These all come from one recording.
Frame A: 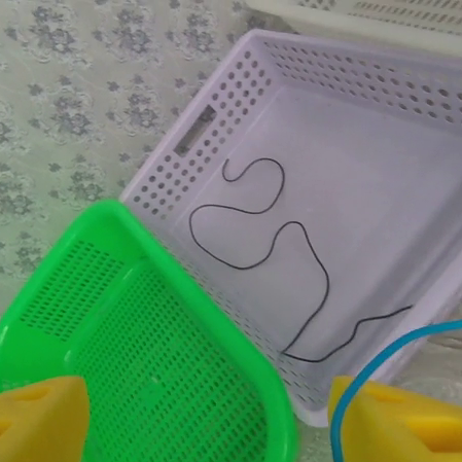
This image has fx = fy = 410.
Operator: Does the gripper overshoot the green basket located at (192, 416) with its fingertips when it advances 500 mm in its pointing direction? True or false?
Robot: true
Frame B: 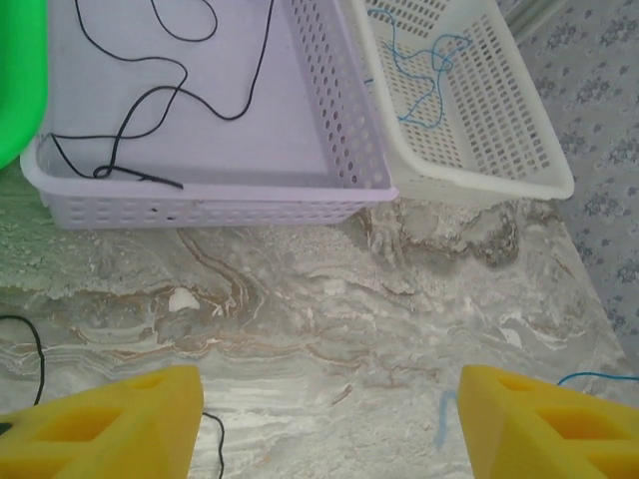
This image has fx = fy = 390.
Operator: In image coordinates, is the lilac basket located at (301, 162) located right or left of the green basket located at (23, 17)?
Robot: right
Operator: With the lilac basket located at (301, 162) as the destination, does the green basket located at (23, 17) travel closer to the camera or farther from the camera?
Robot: farther
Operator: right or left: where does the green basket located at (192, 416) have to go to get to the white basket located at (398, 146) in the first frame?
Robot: right
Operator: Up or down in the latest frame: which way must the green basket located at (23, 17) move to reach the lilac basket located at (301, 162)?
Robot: down
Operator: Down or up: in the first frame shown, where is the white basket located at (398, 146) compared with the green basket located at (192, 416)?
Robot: up
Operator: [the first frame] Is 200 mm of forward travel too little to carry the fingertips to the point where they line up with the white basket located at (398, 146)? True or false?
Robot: true
